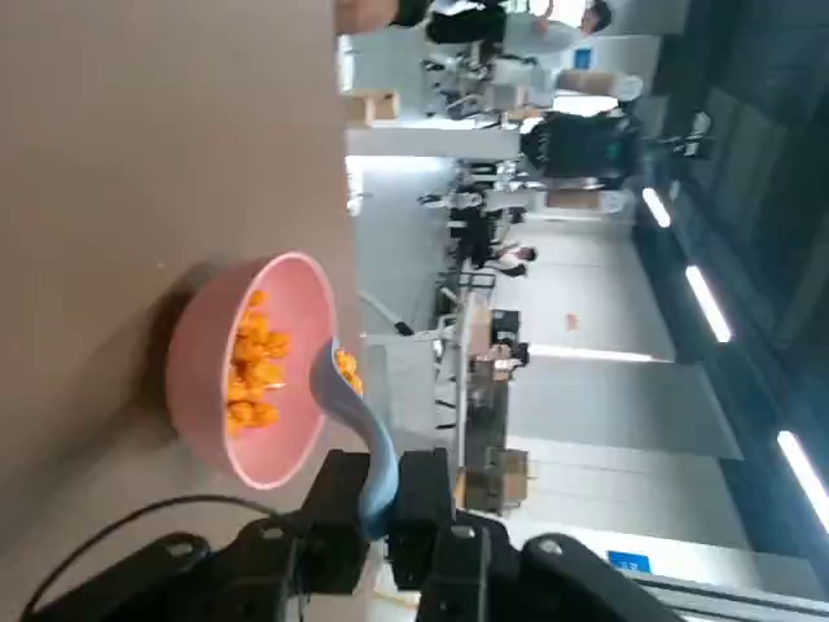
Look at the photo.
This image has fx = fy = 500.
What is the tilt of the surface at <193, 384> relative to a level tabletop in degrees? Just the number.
72
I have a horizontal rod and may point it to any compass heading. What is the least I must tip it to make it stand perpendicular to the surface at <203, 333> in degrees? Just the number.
21
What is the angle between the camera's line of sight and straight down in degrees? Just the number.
79
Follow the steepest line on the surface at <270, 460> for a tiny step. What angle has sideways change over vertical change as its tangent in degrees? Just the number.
20
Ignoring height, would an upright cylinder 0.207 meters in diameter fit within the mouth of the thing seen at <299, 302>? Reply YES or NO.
NO
